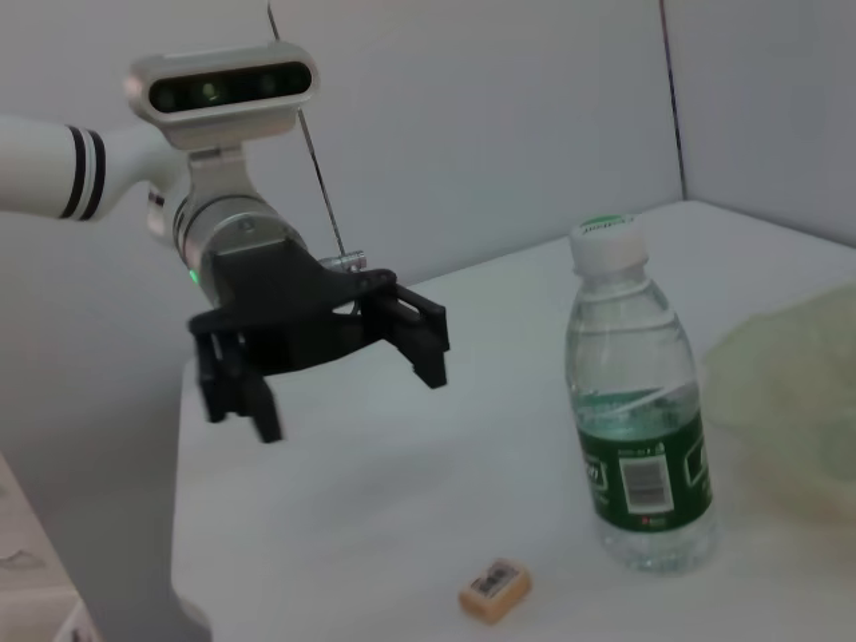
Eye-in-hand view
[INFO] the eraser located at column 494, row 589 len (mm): 35
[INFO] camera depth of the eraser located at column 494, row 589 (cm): 40.5
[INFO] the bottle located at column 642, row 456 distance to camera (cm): 37.7
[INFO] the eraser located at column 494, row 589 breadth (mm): 22
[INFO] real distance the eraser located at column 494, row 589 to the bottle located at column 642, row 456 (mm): 101
